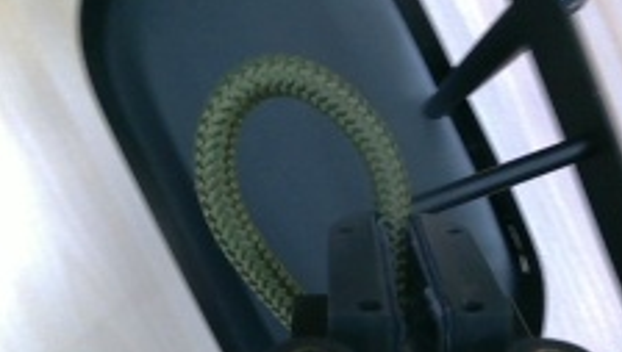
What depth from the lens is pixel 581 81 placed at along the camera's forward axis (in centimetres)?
11.6

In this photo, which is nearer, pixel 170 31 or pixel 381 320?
pixel 381 320

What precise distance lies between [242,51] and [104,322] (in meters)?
0.157

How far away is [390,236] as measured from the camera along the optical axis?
0.110 m

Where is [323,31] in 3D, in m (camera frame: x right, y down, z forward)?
(0.007, -0.071, 0.306)

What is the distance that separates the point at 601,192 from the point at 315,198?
7.64 inches

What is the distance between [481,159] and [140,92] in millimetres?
173

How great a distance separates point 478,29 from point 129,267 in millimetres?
216

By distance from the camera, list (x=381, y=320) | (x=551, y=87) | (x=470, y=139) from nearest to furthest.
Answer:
1. (x=381, y=320)
2. (x=551, y=87)
3. (x=470, y=139)

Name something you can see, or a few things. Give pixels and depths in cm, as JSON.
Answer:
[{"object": "black oval tray", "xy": [170, 48], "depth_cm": 31.1}, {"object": "peg", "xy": [498, 178], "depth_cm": 10.7}]

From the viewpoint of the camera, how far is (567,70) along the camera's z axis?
0.119 meters

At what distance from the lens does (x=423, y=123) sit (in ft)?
0.993

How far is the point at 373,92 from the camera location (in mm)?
304

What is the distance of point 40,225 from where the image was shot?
0.316 meters

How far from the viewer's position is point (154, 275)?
312mm

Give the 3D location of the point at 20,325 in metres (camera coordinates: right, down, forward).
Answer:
(-0.150, 0.078, 0.315)

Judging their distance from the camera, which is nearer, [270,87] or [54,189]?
[270,87]

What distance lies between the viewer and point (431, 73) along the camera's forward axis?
30.3 centimetres
